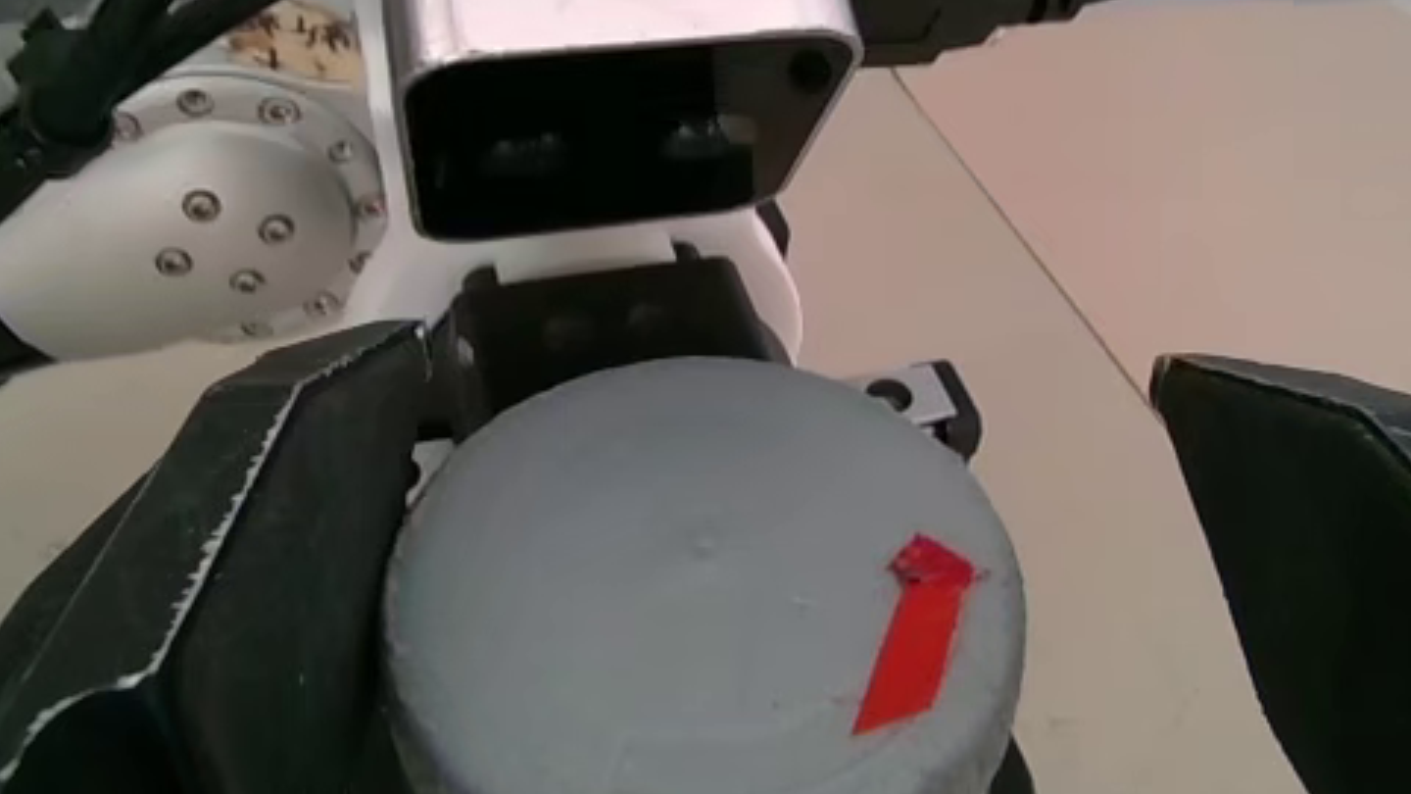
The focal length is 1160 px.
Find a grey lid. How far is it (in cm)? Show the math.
Location: (642, 601)
Opposite edges: (399, 553), (1018, 679)
Span in pixels = √((1018 − 399)² + (679 − 553)²) = 632 px
Real span ≈ 4.7 cm
Depth = focal length × real span ÷ span in pixels = 1160 × 4.7 ÷ 632 = 8.6 cm
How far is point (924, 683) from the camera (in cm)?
8.0
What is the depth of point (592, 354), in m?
0.134
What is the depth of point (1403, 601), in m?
0.070
